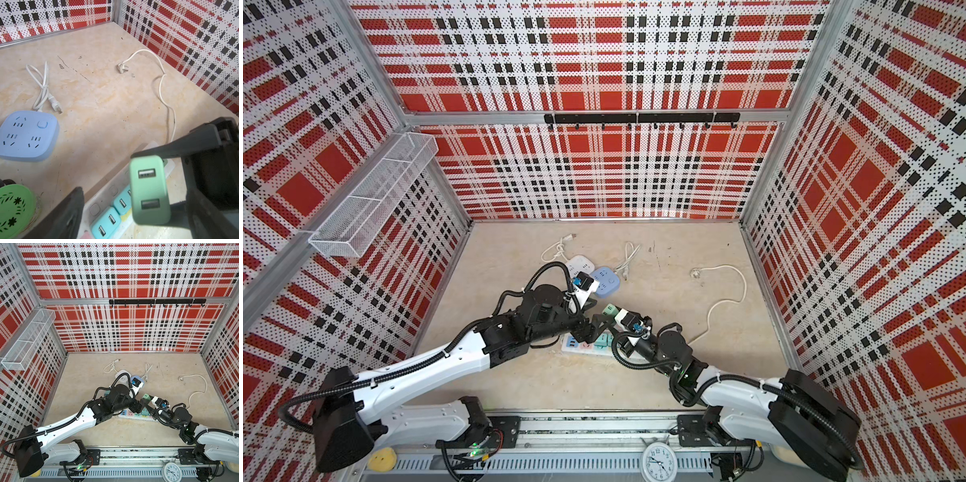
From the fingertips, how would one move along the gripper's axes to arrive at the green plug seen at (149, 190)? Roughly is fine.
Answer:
Right 11 millimetres, up 7 millimetres, back 1 millimetre.
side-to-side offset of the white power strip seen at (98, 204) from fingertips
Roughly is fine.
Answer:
Left 65 millimetres.
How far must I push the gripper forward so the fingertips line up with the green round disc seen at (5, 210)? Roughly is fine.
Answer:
58 millimetres.
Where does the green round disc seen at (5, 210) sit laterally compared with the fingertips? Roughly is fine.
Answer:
Left 185 millimetres.
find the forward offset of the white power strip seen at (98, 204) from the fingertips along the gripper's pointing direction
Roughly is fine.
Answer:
89 millimetres.
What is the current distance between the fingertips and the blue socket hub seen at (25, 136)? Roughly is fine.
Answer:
279 millimetres.
